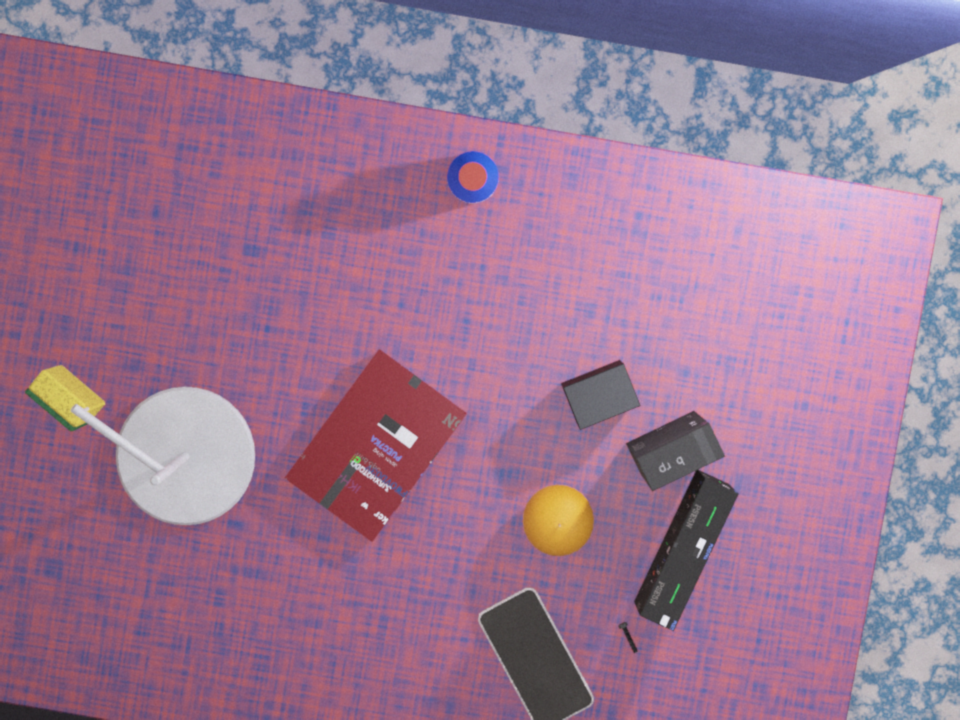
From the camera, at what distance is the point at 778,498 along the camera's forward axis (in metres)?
2.600

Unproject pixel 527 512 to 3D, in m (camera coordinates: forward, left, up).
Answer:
(2.547, -0.052, -0.168)

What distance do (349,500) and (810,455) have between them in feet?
1.701

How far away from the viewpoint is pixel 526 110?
137.40 inches

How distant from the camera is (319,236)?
258.1 centimetres

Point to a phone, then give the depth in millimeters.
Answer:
[535,657], 2601 millimeters

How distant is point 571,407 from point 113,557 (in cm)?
54.5

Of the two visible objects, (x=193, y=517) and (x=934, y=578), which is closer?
(x=193, y=517)

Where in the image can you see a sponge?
[63,396]

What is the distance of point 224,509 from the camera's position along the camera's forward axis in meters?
2.584

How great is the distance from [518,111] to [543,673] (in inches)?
45.19

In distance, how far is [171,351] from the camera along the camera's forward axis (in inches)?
101.88

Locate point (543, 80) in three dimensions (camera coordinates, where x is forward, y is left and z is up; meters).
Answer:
(3.488, -0.096, 0.421)

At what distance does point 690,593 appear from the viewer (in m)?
2.508

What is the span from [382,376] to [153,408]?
0.258 metres

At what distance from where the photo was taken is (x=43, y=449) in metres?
2.594

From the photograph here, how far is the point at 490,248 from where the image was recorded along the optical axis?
2582mm
